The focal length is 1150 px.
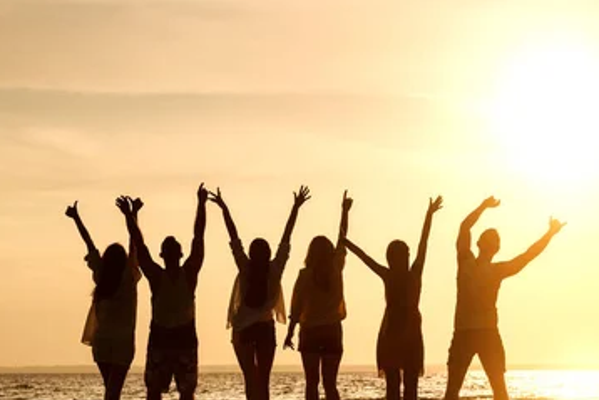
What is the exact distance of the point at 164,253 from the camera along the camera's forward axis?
49.2 ft

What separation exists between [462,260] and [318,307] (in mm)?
2040

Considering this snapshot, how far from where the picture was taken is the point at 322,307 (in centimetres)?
1559

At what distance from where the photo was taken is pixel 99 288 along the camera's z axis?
15.2 meters

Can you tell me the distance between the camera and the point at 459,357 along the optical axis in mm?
15348

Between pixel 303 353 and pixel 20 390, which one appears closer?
pixel 303 353

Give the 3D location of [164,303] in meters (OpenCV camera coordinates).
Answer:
(-1.73, 1.34, 14.86)

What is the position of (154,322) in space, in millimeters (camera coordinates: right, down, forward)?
(-1879, 1588, 14996)

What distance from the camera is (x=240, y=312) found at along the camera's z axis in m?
15.4

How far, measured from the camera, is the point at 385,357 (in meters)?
15.7

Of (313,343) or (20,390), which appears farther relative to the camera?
(20,390)

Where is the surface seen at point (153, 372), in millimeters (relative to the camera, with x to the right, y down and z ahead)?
(-1892, 2228, 14897)

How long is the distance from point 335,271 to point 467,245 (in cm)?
184

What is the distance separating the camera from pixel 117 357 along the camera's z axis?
15.0 m

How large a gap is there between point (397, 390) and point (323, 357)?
1.13m

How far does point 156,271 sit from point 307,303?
84.3 inches

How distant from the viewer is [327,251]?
52.0 feet

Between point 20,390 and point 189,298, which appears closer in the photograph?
point 189,298

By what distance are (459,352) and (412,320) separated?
2.62ft

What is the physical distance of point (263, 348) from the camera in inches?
604

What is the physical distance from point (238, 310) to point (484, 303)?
3278 mm
